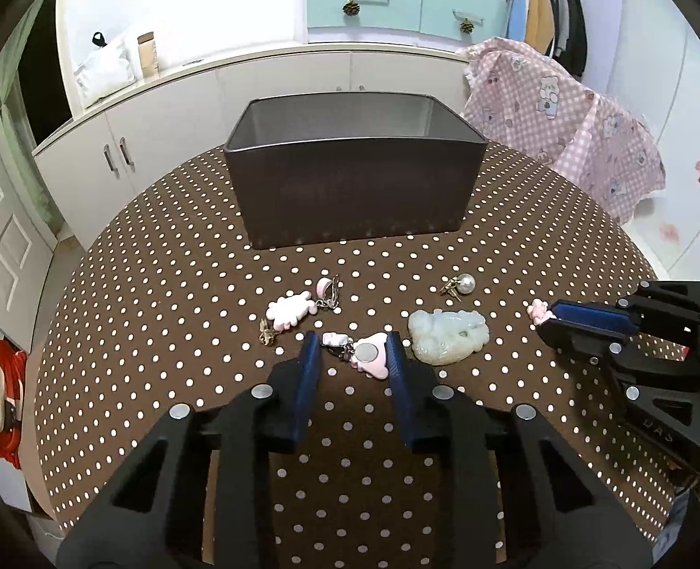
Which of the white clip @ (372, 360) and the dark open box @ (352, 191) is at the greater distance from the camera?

The dark open box is deeper.

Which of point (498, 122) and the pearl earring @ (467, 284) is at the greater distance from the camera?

Point (498, 122) is deeper.

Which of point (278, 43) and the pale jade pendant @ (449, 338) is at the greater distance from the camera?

Point (278, 43) is deeper.

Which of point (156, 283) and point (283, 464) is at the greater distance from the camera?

Point (156, 283) is deeper.

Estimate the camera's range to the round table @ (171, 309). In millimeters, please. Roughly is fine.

The round table @ (171, 309) sits about 135mm away.

